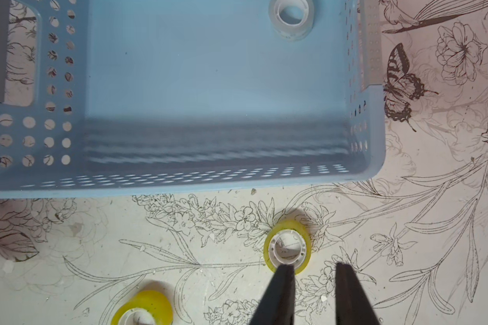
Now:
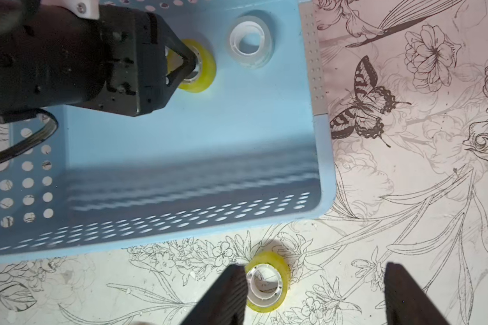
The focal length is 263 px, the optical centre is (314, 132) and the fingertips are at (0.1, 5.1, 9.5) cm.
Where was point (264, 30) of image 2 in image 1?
[308, 4]
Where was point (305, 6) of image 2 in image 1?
out of view
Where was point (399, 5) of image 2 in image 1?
[435, 0]
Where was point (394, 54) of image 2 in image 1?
[426, 45]
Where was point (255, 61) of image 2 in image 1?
[296, 32]
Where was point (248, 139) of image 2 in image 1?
[281, 108]
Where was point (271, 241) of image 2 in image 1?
[295, 210]
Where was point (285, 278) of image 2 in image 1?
[308, 245]
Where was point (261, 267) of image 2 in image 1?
[285, 233]
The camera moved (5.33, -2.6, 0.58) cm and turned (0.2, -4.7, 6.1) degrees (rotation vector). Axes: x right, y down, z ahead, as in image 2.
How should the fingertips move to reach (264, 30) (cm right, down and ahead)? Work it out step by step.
In image 1: (308, 4)
Lens distortion: small
Corrected for the turn = (308, 4) rotated by (-0.2, 4.7, -6.1) degrees = (316, 5)
Shift in x = 316 - 264 = 52 px
Pixels from centre = 316 - 314 = 2 px
Depth = (focal length × move right - pixels from centre × move ahead) / shift = (263 × 5.33 - 2 × 0.58) / 52 = (1401.79 - 1.16) / 52 = 1400.63 / 52 = 26.9 cm
Right of the camera ≈ -5.2 cm
Down from the camera ≈ -9.7 cm
From the fingertips = (right, down, depth) - fingertips = (-5.2, -9.7, 26.9) - (0.1, 5.1, 9.5) = (-5.3, -14.8, 17.4) cm
Is that point where the fingertips would close? no
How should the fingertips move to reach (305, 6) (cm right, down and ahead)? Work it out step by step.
In image 1: out of view, so can't triangulate
Estimated depth ≈ 19.3 cm
Right of the camera ≈ -0.7 cm
Down from the camera ≈ -8.6 cm
From the fingertips = (right, down, depth) - fingertips = (-0.7, -8.6, 19.3) - (0.1, 5.1, 9.5) = (-0.8, -13.7, 9.8) cm
Is that point where the fingertips would close? no
